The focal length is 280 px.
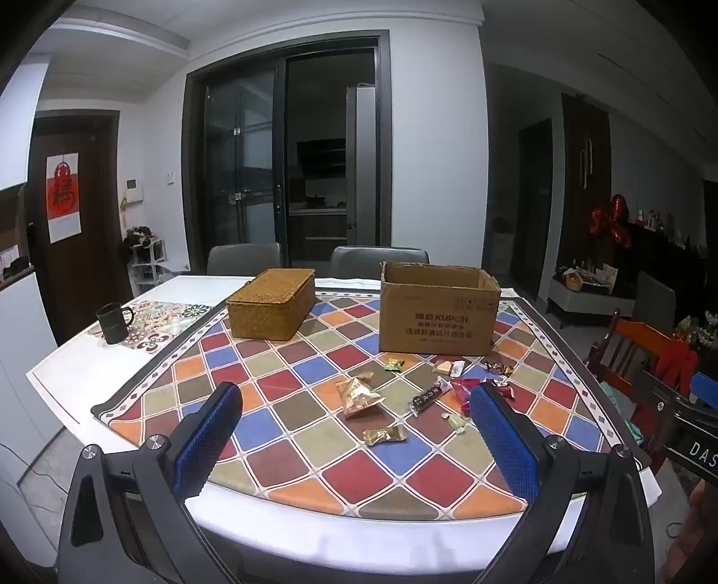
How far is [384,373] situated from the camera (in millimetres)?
490

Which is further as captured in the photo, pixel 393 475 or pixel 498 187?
pixel 498 187

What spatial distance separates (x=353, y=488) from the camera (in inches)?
10.82

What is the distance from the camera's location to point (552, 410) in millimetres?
360

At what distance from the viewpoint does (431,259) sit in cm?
165.6

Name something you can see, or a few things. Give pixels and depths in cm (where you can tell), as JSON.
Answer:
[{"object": "gold-brown packet", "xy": [359, 395], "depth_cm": 39.6}, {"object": "dark mug", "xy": [112, 323]}, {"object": "checkered tablecloth", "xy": [287, 404], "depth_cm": 41.2}, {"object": "open cardboard box", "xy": [438, 310], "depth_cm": 49.6}, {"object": "closed woven basket", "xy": [272, 303], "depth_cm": 56.2}, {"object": "dark bar", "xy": [429, 395], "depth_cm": 40.9}]

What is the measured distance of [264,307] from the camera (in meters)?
0.566

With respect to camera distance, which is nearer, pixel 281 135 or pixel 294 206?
pixel 281 135

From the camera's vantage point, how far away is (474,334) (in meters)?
0.505

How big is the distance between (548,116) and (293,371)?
332.2cm

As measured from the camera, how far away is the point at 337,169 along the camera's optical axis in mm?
3478

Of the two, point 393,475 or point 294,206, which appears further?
point 294,206

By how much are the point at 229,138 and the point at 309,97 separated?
1.717 m

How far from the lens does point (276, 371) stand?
49.2 cm

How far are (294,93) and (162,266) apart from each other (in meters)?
2.465

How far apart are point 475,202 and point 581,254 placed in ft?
5.401

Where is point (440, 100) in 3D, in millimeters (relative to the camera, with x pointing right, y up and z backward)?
(506, 1218, -1252)

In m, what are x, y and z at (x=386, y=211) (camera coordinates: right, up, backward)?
(0.181, 0.563, -1.583)
